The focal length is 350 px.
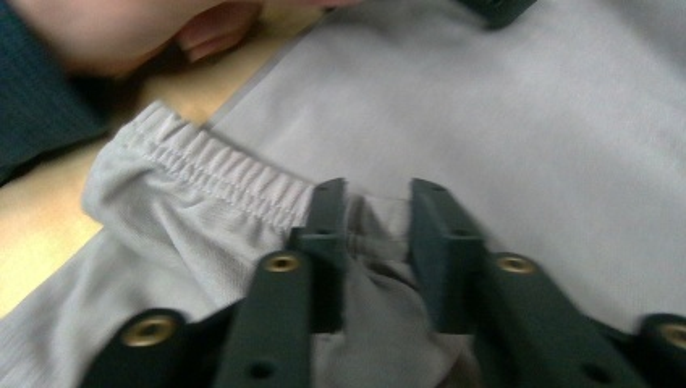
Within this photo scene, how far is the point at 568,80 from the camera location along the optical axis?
0.141 m

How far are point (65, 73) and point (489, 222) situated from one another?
0.170m

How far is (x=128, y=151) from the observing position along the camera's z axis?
5.14 inches

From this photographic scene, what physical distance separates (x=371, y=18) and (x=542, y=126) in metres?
0.091

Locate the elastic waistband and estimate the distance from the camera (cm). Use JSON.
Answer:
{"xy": [217, 175], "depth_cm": 12.4}

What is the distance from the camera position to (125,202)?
4.77 inches

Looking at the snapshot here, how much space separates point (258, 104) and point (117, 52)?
0.056 m

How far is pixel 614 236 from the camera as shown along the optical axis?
10.2 centimetres

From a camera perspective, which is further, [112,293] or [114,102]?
[114,102]

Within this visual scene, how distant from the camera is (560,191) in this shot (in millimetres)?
113

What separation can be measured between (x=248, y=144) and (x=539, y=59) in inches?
4.92

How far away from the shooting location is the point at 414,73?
151 millimetres

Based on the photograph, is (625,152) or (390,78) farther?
(390,78)

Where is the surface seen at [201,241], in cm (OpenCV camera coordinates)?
(-4.4, 1.5, 11.0)

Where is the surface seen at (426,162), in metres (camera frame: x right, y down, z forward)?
(0.031, -0.011, 0.128)

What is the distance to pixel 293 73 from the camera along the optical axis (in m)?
0.158

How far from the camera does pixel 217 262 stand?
104mm
